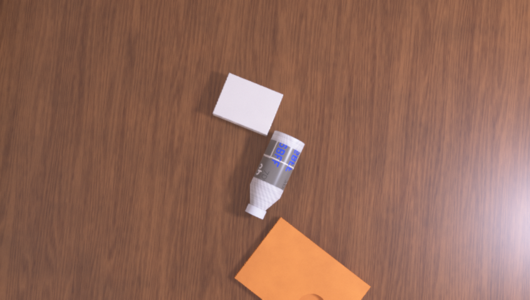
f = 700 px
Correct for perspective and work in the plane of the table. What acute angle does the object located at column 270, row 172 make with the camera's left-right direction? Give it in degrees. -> about 65 deg
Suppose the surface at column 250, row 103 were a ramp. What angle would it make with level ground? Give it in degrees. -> about 0 deg
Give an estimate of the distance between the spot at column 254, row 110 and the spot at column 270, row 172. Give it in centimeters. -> about 10.2 centimeters
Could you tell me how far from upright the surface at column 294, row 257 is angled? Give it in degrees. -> about 90 deg
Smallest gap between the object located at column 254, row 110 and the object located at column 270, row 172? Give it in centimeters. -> about 0.8 centimeters
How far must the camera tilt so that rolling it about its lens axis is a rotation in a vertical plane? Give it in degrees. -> about 86 deg
